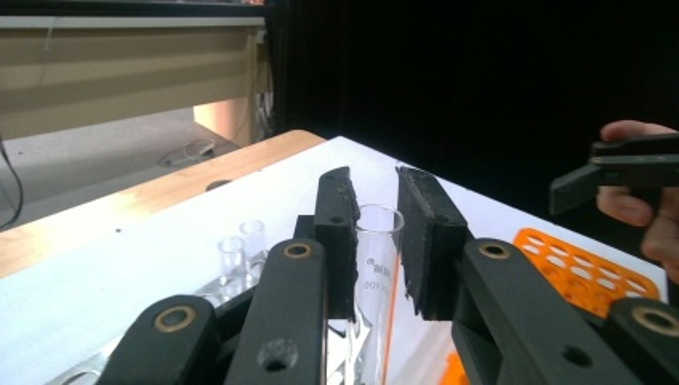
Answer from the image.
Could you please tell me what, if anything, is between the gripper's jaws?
A clear glass tube is between the gripper's jaws.
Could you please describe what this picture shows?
A black gripper reaches over a white-covered table with clear glass tubes and an orange rack with holes, while part of a hand and another black device appear at the right.
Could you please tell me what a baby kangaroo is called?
A baby kangaroo is called a joey.
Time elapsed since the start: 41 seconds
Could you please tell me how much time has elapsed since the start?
41 seconds have elapsed since the start.
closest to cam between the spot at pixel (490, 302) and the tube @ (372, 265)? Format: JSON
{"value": "spot at pixel (490, 302)"}
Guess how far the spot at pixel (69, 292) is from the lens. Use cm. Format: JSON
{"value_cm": 30}
